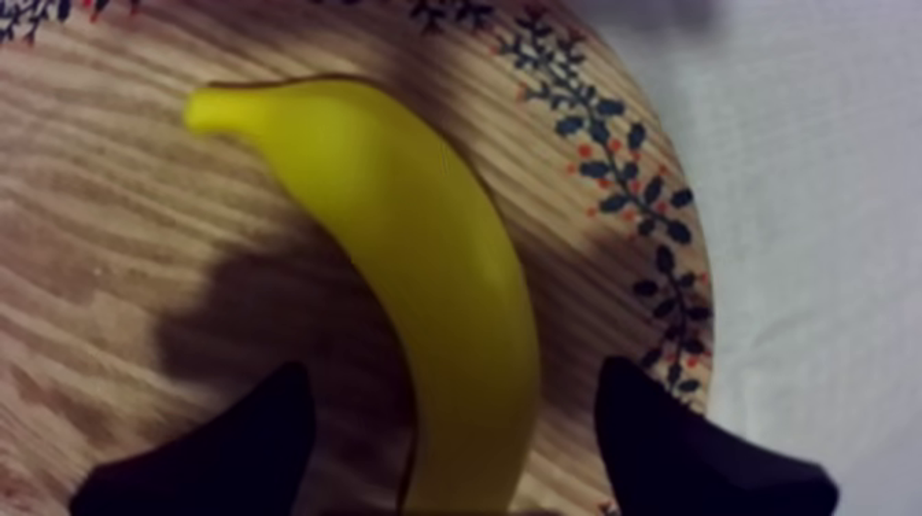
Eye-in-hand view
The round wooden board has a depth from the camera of 127 millimetres.
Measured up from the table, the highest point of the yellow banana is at 30 millimetres.
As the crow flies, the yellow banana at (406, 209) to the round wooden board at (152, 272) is 77 millimetres.
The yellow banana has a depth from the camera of 109 millimetres.
